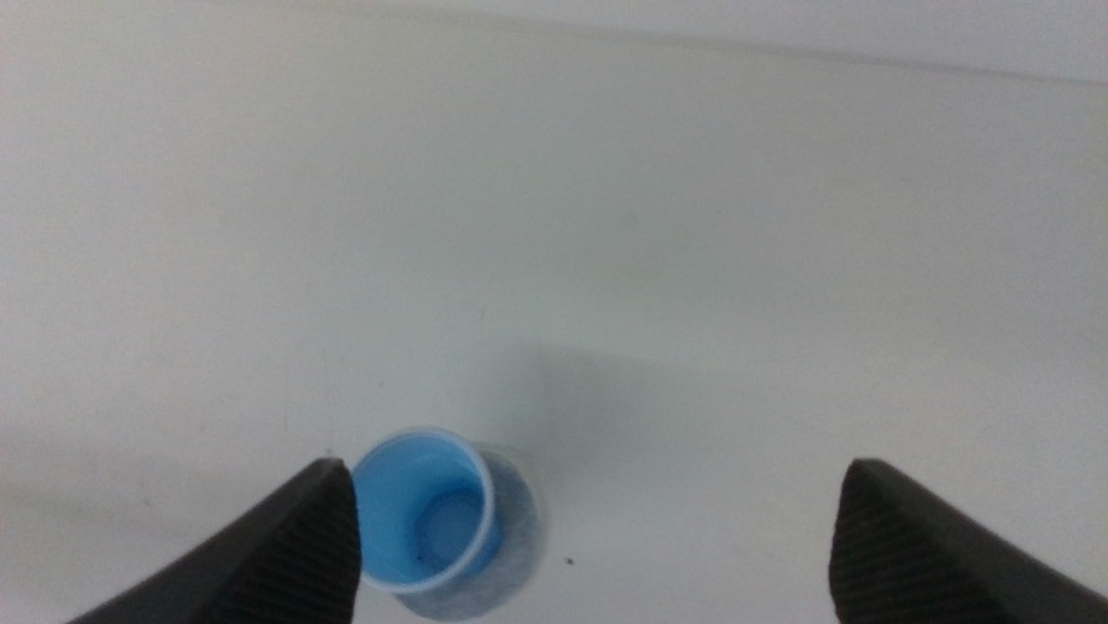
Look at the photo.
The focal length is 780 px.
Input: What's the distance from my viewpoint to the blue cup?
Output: roughly 410mm
